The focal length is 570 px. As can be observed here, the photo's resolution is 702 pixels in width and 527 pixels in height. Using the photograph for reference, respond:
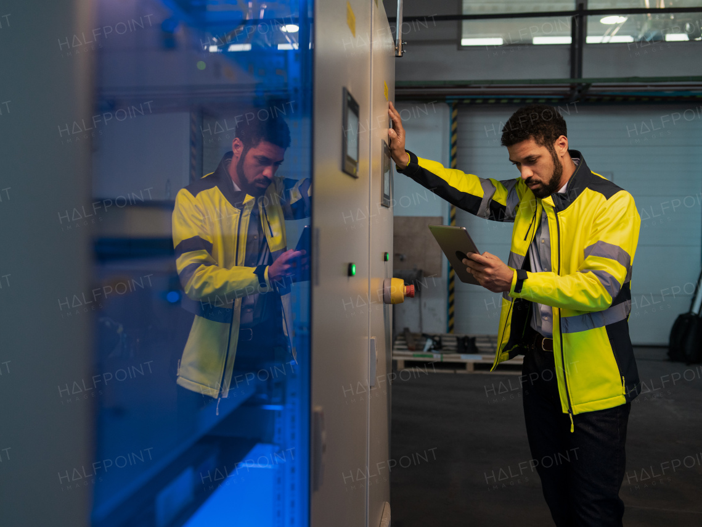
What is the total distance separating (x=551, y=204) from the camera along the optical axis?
2015mm

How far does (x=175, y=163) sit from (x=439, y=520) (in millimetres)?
2593

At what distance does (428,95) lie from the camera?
7176 millimetres

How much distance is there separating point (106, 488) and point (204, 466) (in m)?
0.24

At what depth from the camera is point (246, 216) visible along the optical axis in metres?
1.08

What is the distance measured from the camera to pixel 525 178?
211cm

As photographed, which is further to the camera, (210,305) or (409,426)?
(409,426)

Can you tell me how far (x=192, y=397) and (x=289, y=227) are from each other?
38cm

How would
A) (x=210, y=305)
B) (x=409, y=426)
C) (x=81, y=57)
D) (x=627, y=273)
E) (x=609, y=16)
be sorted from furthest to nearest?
(x=609, y=16), (x=409, y=426), (x=627, y=273), (x=210, y=305), (x=81, y=57)

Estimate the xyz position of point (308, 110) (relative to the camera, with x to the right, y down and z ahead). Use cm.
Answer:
(-8, -28, 106)

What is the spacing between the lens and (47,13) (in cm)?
80

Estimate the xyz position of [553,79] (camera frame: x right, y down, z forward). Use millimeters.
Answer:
(2294, -2083, 6487)

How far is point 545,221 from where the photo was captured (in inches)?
82.7

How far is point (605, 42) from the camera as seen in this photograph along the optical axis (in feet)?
23.6

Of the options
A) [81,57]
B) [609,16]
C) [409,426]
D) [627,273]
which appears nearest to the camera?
[81,57]

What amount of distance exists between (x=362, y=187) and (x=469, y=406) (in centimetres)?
383

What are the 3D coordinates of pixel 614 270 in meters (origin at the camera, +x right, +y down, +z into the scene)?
(0.85, 0.02, 1.86)

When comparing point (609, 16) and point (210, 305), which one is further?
point (609, 16)

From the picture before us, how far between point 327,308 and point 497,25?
23.4 ft

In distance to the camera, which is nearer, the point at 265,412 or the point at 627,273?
the point at 265,412

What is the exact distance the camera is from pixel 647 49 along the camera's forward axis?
7.19 meters

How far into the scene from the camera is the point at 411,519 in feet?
9.75

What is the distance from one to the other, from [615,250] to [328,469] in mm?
1225
